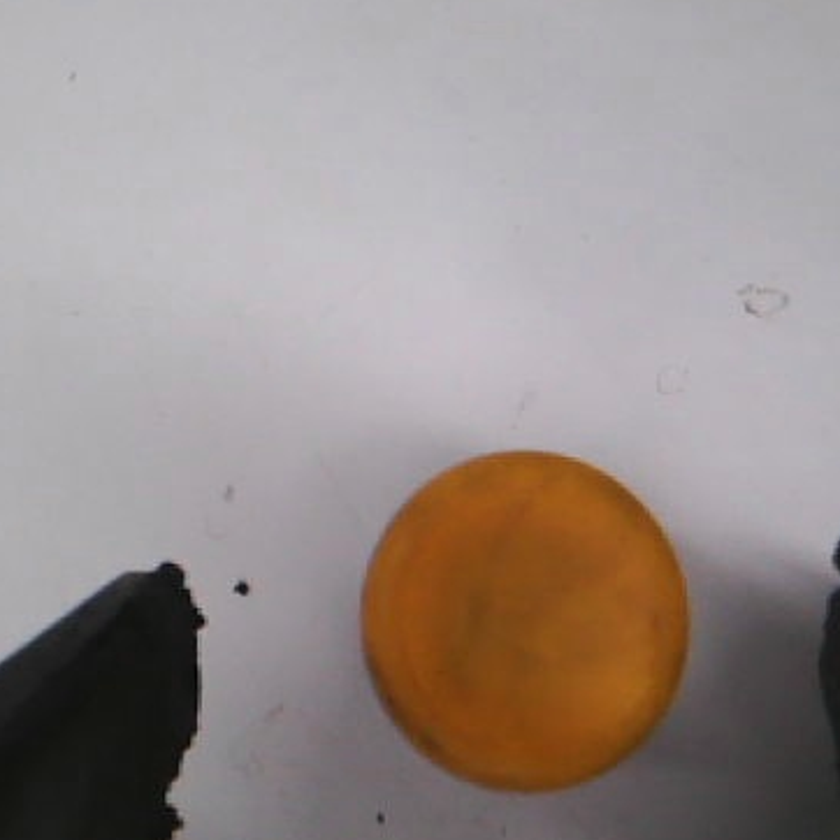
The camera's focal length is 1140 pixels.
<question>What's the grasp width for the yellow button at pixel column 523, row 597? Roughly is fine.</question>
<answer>4 cm.</answer>
